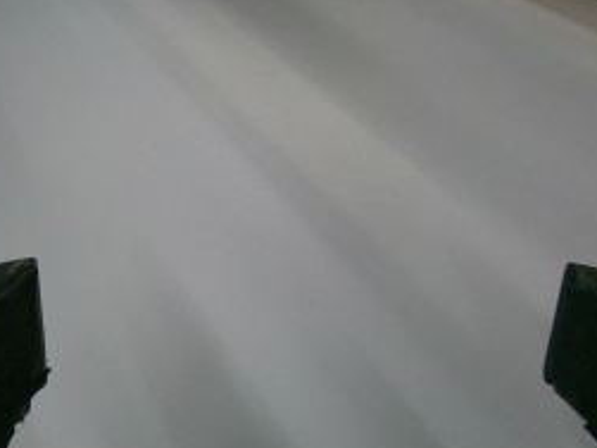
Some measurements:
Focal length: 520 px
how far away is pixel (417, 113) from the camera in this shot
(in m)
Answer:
Estimated at 0.20 meters.
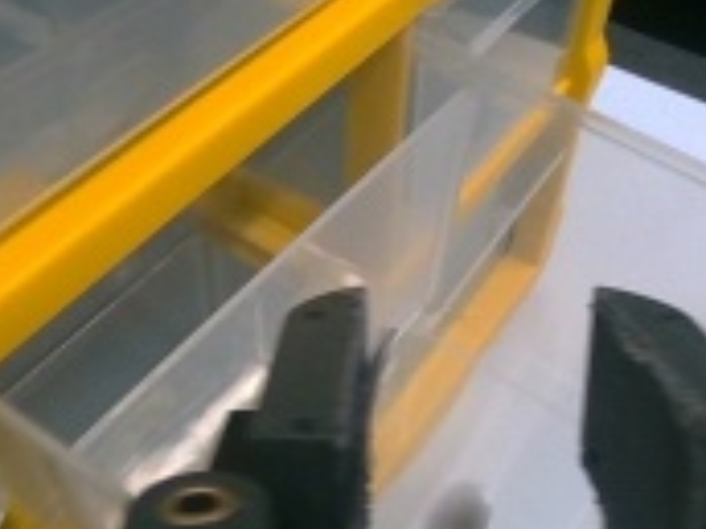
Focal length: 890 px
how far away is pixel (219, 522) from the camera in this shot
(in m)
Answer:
Estimated at 0.07 meters.
